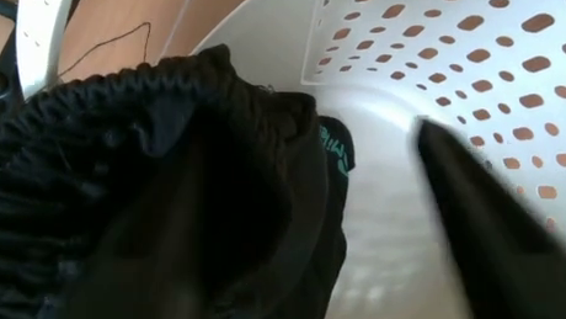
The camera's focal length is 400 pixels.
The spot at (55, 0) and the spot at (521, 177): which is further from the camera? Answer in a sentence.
Of the spot at (55, 0) and the spot at (521, 177), the more remote from the camera is the spot at (521, 177).

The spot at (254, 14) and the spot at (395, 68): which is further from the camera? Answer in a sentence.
Of the spot at (254, 14) and the spot at (395, 68), the more remote from the camera is the spot at (395, 68).

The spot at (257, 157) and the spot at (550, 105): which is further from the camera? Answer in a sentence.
Of the spot at (257, 157) and the spot at (550, 105), the more remote from the camera is the spot at (550, 105).

